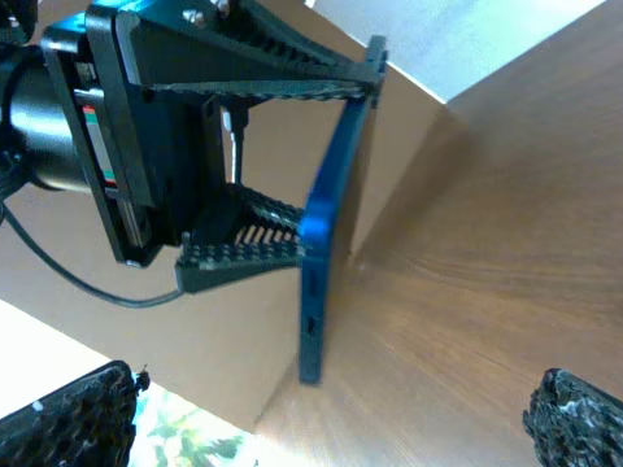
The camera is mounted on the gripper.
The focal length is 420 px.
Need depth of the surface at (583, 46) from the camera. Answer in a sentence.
In camera coordinates, the surface at (583, 46) has a depth of 51.0 cm.

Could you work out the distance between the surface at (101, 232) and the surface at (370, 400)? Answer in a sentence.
Going straight from the surface at (101, 232) to the surface at (370, 400) covers 59.1 cm.

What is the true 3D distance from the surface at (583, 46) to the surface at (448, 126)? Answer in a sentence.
The segment joining the surface at (583, 46) and the surface at (448, 126) has a length of 32.4 cm.

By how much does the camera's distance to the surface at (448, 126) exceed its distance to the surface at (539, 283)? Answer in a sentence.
The depth of the surface at (448, 126) exceeds that of the surface at (539, 283) by 48.4 cm.

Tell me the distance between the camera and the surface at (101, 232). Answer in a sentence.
In camera coordinates, the surface at (101, 232) has a depth of 80.4 cm.

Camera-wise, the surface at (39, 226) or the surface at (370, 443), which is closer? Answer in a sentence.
Out of the surface at (39, 226) and the surface at (370, 443), closest to the camera is the surface at (370, 443).

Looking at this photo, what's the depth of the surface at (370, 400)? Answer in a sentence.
Looking through the camera, the surface at (370, 400) is about 48.0 cm away.

